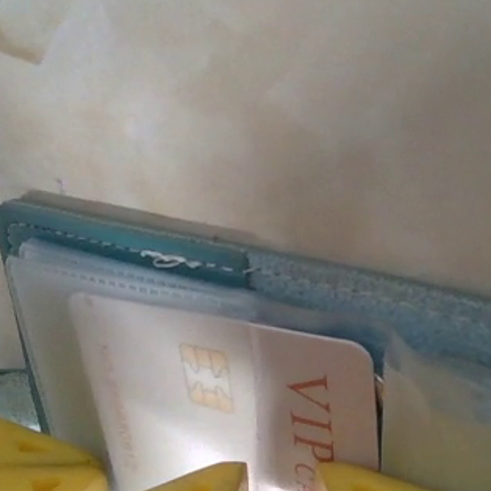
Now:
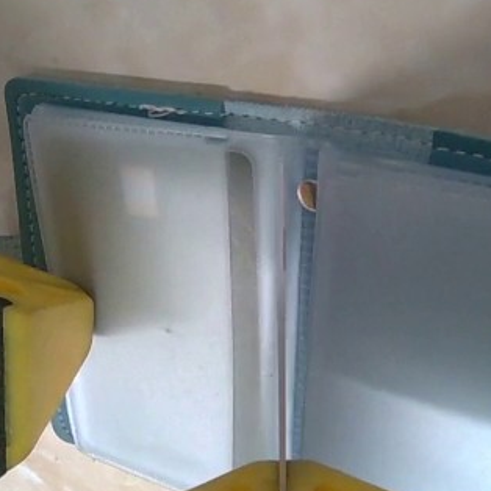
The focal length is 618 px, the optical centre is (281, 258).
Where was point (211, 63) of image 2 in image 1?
[248, 204]
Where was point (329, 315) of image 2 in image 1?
out of view
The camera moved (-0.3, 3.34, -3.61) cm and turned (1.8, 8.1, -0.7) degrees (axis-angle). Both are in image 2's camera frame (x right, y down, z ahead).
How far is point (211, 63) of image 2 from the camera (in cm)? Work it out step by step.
Same point in image 1: (248, 204)
Lens distortion: small
Corrected for the turn = (248, 204) rotated by (-1.8, -8.1, 0.7) degrees = (160, 222)
Shift in y = 222 - 63 = 159 px
Pixels from centre = 222 - 258 = -36 px
Depth = (focal length * move down - pixels from centre * move ahead) / shift = (618 * 3.34 - (-36) * (-3.61)) / 159 = (2064.12 - 129.96) / 159 = 1934.16 / 159 = 12.2 cm
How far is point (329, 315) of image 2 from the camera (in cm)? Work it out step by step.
Same point in image 1: out of view, so can't triangulate
Estimated depth ≈ 12.5 cm
